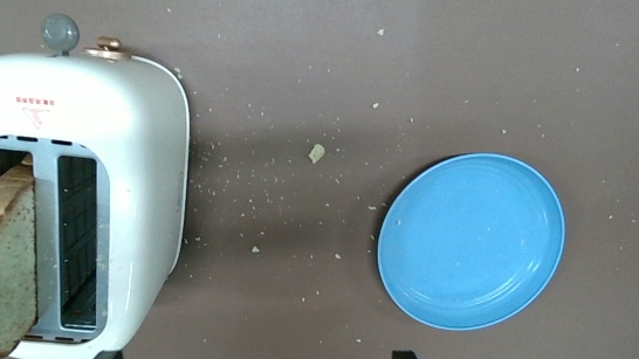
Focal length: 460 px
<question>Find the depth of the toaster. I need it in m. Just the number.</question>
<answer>0.286</answer>
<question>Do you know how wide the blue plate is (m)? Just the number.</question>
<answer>0.199</answer>
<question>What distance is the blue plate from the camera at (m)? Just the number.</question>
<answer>0.489</answer>
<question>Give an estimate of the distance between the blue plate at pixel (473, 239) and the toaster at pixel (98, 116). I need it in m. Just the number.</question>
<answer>0.392</answer>
